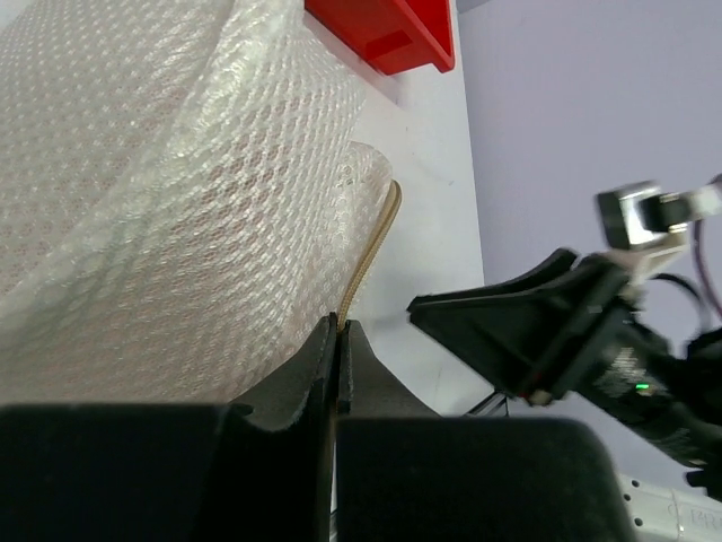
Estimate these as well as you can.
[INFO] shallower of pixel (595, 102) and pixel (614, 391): pixel (614, 391)
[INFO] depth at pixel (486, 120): 81.2 cm
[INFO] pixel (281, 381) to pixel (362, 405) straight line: 2.1 cm
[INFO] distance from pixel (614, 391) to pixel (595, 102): 62.3 cm
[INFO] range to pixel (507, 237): 78.7 cm
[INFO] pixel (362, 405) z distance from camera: 7.8 cm
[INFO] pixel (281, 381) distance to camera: 9.1 cm
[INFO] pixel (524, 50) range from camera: 78.1 cm
